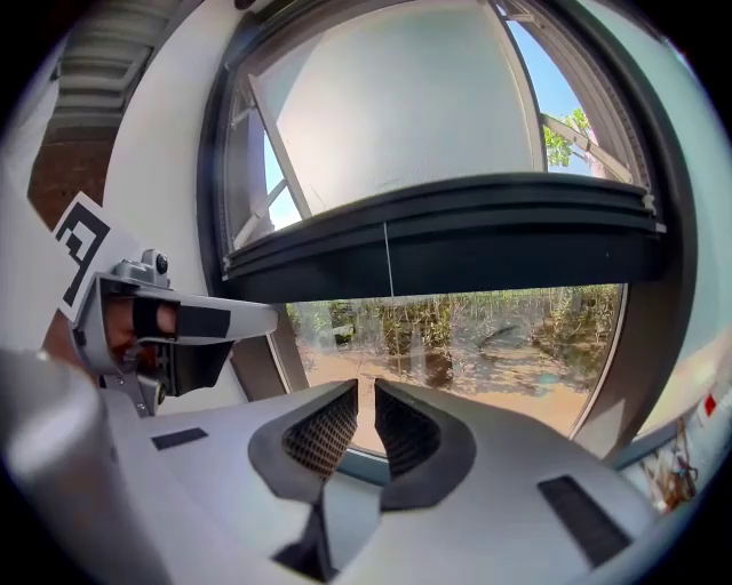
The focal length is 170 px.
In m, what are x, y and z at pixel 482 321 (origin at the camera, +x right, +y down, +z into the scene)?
(1.035, 0.237, 1.355)

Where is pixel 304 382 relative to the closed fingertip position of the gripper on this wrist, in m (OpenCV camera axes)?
(-0.254, 0.323, 0.570)

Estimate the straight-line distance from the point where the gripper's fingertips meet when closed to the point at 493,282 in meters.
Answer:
0.176

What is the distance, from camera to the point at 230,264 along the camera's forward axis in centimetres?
33.3

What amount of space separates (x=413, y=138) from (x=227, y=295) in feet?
2.127

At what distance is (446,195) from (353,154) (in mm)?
444

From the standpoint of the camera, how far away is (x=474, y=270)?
0.565 feet

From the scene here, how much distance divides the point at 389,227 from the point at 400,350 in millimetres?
1349

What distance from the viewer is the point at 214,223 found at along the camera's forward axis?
32.5 cm

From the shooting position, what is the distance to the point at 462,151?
349 mm

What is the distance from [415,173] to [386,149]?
0.363ft

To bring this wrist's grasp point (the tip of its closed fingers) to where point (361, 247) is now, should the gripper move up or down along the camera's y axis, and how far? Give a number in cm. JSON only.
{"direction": "up", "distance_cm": 11.2}

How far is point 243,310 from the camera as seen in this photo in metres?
0.108

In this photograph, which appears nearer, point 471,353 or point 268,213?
point 268,213

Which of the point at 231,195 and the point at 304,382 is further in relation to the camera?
the point at 304,382

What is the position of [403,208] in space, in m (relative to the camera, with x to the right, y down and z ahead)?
(0.041, -0.094, 0.174)

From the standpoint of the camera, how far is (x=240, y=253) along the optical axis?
30.7cm

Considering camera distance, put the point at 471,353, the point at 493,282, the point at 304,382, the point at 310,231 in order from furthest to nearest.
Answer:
the point at 471,353 > the point at 304,382 > the point at 310,231 > the point at 493,282

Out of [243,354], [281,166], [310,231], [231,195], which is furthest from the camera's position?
[281,166]

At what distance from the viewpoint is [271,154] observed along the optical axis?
464mm

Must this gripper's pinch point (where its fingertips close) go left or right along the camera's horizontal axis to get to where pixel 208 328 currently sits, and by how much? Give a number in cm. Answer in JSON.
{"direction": "left", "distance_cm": 9.5}

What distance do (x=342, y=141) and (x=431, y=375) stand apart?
135.0 centimetres

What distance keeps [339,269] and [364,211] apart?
82mm

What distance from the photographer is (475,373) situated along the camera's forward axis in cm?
100.8

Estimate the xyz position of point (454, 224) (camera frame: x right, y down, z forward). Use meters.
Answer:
(0.091, -0.072, 0.157)

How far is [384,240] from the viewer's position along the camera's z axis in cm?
19.3

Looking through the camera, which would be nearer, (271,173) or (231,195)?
(231,195)
